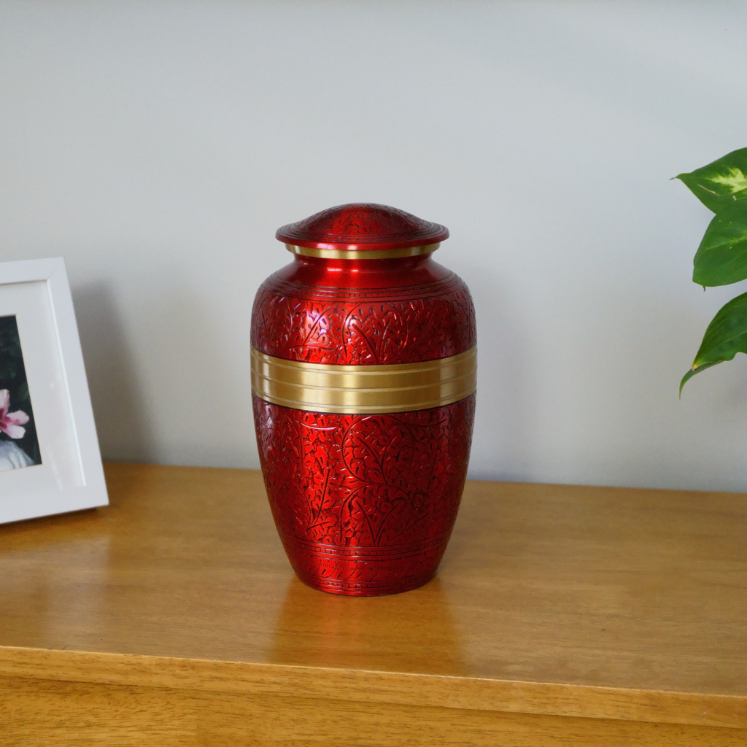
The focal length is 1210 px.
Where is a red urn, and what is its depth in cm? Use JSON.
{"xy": [362, 398], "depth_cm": 79.9}
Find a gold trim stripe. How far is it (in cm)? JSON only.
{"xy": [364, 383], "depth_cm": 79.7}
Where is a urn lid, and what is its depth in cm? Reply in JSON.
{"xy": [362, 229], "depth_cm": 80.7}
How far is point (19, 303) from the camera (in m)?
0.978
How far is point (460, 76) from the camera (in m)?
0.991
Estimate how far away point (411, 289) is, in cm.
80.3
